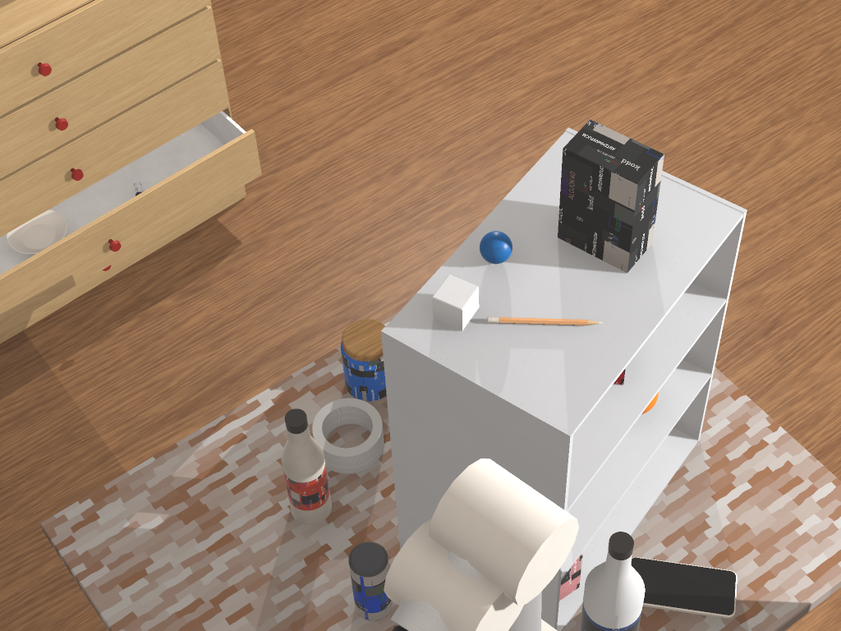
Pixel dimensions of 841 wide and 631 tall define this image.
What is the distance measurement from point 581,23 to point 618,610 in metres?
2.611

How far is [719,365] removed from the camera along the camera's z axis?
3.379 metres

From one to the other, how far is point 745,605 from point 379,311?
5.338 feet

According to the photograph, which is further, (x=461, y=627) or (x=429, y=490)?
(x=429, y=490)

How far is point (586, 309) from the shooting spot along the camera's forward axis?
1725 millimetres

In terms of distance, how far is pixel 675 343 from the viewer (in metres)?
1.899

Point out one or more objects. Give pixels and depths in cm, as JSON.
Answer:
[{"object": "cube", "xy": [455, 302], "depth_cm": 168.6}, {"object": "bottle", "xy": [305, 472], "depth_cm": 203.3}]

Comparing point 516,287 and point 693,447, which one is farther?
point 693,447

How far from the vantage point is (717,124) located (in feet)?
12.697

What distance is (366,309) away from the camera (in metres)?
3.518

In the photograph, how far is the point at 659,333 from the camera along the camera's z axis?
6.267 feet

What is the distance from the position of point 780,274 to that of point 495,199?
73.1cm

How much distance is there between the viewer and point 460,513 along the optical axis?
60.77 inches

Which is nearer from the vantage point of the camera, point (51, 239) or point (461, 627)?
point (461, 627)

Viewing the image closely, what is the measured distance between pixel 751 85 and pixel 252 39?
139.0cm

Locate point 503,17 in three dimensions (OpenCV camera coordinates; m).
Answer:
(0.234, -0.846, 4.167)

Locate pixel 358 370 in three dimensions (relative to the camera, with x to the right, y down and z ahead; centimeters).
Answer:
(-9.3, 8.4, 221.1)

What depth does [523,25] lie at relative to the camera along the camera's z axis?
414.2 cm
